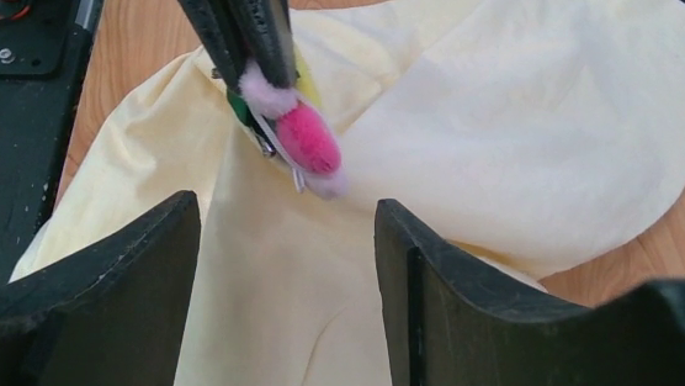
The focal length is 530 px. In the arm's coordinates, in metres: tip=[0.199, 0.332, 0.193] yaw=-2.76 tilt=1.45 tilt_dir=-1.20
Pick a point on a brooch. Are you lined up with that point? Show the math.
Brooch: pixel (307, 142)
Going straight down, the gripper lands at: (285, 206)
Error right in the image ≈ 0.004 m
Error up in the image ≈ 0.001 m
Image right, in the arm's axes = (cos(yaw), sin(yaw)) = (cos(-2.76), sin(-2.76)) = (-0.928, -0.372)
Image up, in the arm's axes = (-sin(yaw), cos(yaw)) = (0.372, -0.928)
Move = error right × image right + error up × image up = 0.004 × (-0.928, -0.372) + 0.001 × (0.372, -0.928) = (-0.003, -0.002) m
New position = tip + move = (0.199, 0.332) + (-0.003, -0.002) = (0.196, 0.330) m
Length of the move = √((-0.003)² + (-0.002)²) = 0.004 m
Lined up (within 0.02 m)? 0.004 < 0.02, so yes
